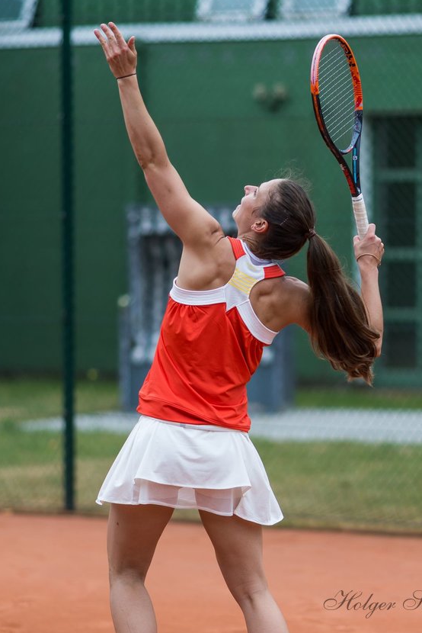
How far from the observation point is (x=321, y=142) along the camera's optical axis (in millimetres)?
29334

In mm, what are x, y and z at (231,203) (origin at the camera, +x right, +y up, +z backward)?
(220, 1185, -30800)

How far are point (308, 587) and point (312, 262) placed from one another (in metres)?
5.60

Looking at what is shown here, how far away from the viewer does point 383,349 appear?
83.3 ft

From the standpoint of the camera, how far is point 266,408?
2715 cm

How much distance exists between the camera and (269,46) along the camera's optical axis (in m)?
28.4

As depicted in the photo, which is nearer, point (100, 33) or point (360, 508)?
point (100, 33)

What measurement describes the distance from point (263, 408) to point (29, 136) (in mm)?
6583

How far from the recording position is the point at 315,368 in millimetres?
30131

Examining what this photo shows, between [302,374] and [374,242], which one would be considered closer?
[374,242]

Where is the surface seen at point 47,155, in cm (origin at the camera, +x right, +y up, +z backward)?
(-183, 180, -3294)

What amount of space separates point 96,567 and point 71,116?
366 cm

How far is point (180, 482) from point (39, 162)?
2451 cm

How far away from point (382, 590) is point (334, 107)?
299 centimetres

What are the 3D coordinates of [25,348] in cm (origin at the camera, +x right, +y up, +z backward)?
(-188, -32, -2971)

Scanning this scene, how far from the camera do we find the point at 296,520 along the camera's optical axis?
17733mm

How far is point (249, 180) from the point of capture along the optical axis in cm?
3063

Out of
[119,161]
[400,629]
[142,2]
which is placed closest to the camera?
[400,629]

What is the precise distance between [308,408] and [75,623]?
51.5 ft

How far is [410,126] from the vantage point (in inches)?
1131

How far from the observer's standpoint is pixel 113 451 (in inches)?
900

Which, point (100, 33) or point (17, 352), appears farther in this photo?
point (17, 352)

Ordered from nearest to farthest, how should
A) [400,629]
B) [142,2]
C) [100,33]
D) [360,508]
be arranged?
[100,33] → [400,629] → [360,508] → [142,2]
